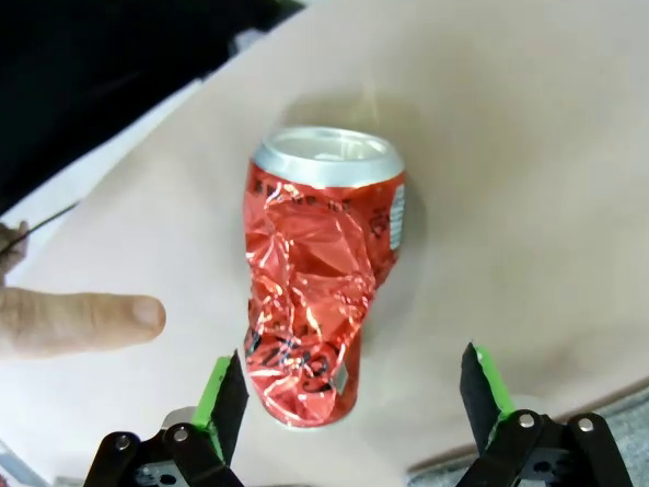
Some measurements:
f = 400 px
- Which has the lower depth value, pixel (84, 395) or pixel (629, 235)?
- pixel (629, 235)
- Compute the depth of pixel (82, 409) in camera coordinates. No need to be exact. Don't use digits.
- thirty-two centimetres
- Pixel (629, 235) and pixel (559, 53): distance? No need to be exact. Don't use digits.
- nine centimetres
- What's the distance from my viewpoint to pixel (262, 166)? No need to be exact. Don't use digits.
- twelve centimetres
- Nearer to camera: pixel (494, 405), or pixel (48, 392)?
- pixel (494, 405)
- Camera distance of pixel (559, 53)? No need to be exact. Don't use digits.
- twelve centimetres
